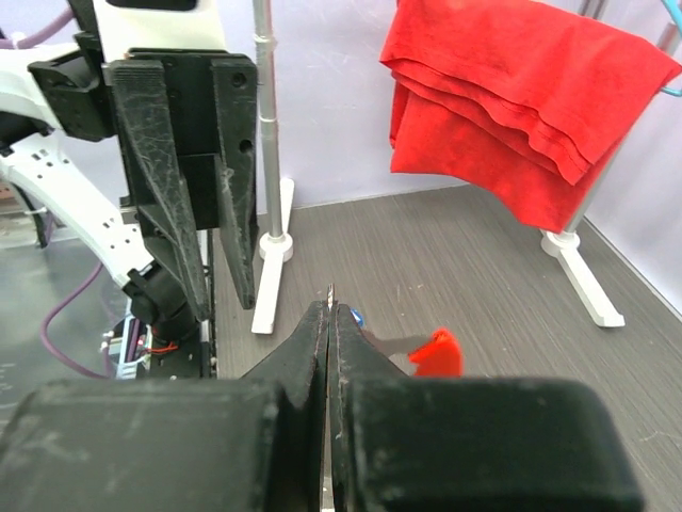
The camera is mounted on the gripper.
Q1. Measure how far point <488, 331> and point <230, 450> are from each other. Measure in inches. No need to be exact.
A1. roughly 26 inches

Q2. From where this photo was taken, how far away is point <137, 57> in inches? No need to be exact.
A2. roughly 8 inches

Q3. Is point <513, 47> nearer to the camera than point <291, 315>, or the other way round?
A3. point <513, 47>

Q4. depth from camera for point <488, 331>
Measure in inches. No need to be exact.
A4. roughly 25 inches

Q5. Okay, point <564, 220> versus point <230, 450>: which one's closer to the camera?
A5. point <230, 450>

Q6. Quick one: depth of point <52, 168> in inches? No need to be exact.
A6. roughly 19 inches

